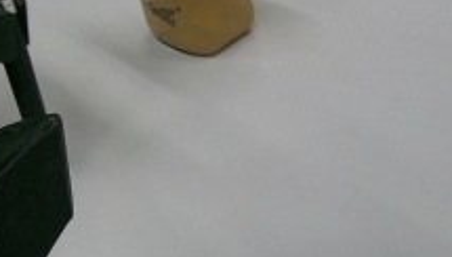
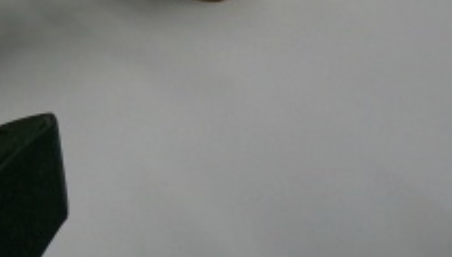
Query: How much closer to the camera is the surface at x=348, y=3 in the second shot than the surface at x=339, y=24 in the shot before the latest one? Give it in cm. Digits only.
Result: 5.7
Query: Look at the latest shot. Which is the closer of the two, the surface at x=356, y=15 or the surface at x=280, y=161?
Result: surface at x=280, y=161
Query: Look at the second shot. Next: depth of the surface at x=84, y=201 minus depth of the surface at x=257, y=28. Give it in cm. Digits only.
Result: -7.6
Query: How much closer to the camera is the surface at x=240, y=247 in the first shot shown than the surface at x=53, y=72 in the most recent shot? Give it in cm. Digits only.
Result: 5.4
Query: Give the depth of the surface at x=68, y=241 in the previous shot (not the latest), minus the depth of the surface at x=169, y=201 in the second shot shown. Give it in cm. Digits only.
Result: 3.8
